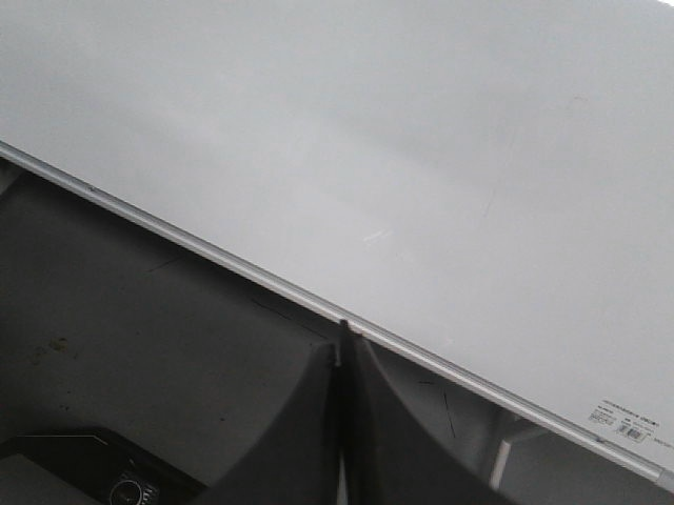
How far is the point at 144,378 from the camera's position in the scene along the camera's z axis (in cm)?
113.3

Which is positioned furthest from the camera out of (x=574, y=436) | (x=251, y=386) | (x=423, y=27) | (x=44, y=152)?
(x=251, y=386)

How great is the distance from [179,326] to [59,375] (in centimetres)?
26.2

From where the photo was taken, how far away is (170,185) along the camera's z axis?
1.604ft

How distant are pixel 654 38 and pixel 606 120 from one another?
0.05 m

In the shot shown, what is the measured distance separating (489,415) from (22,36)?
1.08 m

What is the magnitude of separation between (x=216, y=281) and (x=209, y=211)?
78.0 centimetres

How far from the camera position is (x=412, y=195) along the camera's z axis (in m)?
0.41

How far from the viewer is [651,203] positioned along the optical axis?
0.35m

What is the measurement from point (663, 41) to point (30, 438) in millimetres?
1057

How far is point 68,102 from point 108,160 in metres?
0.06

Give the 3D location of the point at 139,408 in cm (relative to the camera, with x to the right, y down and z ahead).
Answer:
(-41.0, 35.6, 110.3)

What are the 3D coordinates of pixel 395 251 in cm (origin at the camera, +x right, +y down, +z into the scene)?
(5.2, 1.0, 43.8)

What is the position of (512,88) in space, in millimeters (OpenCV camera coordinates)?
(120, -102, 351)

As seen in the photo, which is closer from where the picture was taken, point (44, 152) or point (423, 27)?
point (423, 27)

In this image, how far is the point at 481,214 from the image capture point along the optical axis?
39.7 cm

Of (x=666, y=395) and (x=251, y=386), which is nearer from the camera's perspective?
(x=666, y=395)

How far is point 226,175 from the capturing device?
1.516 feet

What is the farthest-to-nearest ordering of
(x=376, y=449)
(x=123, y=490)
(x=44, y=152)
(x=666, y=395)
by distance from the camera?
(x=123, y=490) > (x=44, y=152) > (x=666, y=395) > (x=376, y=449)

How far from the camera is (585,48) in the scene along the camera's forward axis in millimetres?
327

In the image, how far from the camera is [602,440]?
1.465 ft

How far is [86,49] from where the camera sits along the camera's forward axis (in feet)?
1.49

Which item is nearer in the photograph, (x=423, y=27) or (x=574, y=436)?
(x=423, y=27)
